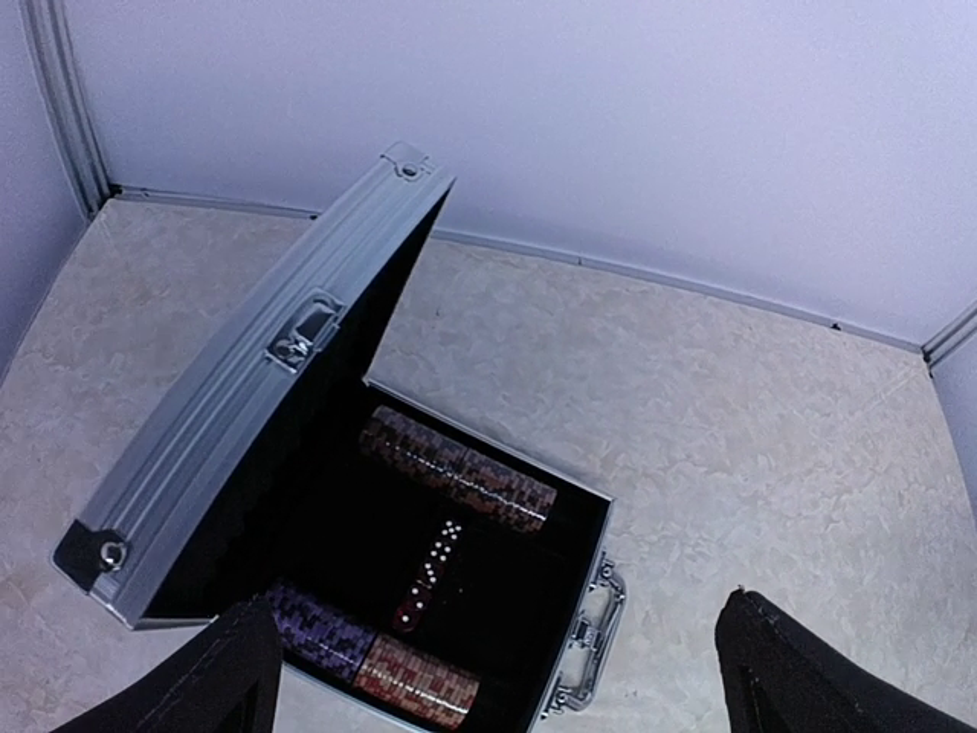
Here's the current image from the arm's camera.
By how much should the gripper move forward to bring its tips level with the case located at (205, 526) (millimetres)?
I'd say 41 mm.

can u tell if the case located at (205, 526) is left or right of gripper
left

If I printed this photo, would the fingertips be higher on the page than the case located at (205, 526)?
No.

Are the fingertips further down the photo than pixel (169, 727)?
No.

